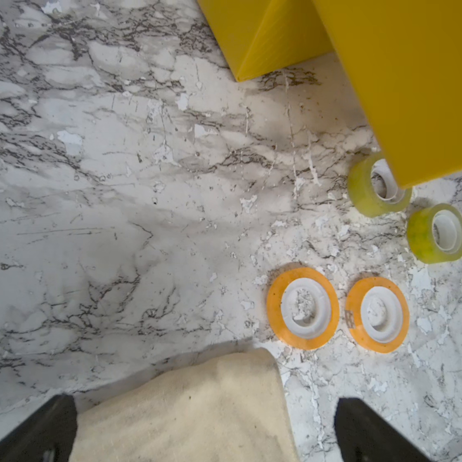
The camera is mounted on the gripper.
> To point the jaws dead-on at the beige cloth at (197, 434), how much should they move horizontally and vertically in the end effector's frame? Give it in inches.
It's 0.2 in to the left and 3.1 in down in the gripper's frame.
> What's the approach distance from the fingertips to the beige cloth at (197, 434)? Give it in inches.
Estimated 1.6 in.
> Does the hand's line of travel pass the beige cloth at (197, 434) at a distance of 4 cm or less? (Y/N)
N
